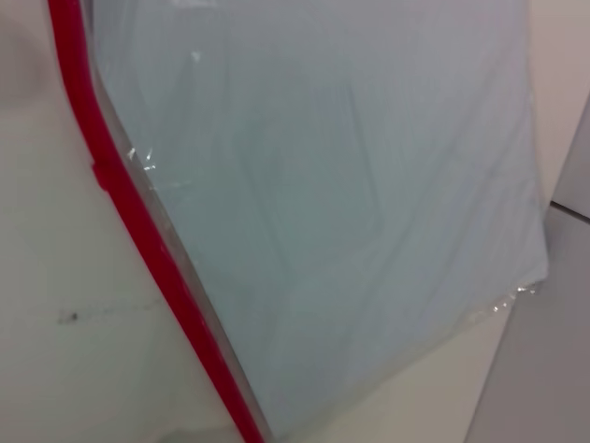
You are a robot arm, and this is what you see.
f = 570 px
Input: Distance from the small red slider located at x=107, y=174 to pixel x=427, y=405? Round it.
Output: Around 30 cm, point to point.
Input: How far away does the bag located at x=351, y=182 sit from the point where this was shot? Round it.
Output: 30 cm or so.
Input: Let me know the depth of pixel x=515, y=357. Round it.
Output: I'd estimate 42 cm.
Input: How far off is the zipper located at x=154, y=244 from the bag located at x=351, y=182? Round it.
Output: approx 11 cm
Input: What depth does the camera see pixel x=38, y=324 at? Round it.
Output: 25 cm.
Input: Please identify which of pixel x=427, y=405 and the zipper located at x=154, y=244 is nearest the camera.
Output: The zipper located at x=154, y=244.
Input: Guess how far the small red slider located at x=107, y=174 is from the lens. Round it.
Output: About 24 cm.
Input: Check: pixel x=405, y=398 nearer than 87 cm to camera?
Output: Yes
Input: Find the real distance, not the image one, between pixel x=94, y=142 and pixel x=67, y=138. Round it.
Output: They're about 1 cm apart.
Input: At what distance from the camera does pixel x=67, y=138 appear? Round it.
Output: Roughly 23 cm from the viewpoint.
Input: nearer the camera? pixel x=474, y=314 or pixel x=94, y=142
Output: Should be pixel x=94, y=142.
